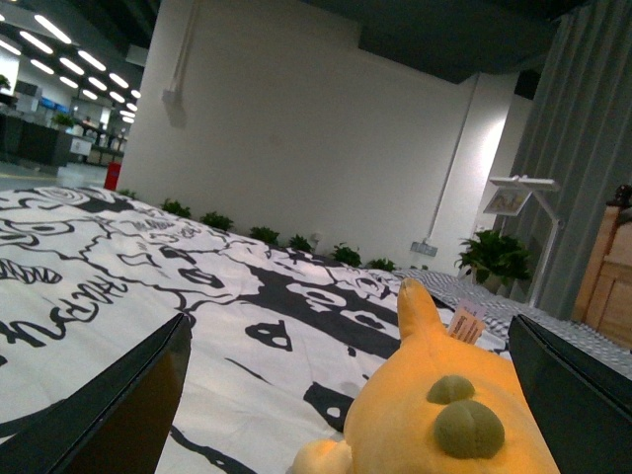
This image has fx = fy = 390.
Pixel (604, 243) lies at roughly 164.7 cm from the camera.
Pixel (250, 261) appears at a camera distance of 90.8 cm.
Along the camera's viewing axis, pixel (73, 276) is 50.1 cm out.
